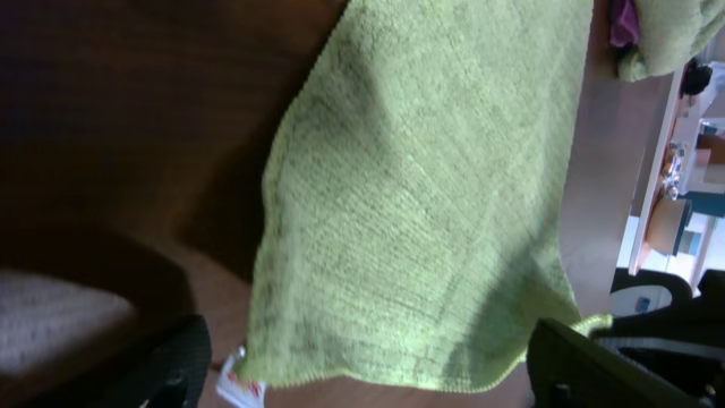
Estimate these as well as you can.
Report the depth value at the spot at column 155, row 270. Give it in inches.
It's about 3.7 inches away.
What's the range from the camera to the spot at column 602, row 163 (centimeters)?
Estimated at 47.2 centimeters.
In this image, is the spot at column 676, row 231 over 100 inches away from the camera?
no
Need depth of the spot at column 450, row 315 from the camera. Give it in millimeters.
Maybe 219 millimeters.
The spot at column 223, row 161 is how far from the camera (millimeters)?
100 millimeters, roughly.
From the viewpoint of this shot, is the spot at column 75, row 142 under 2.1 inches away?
no
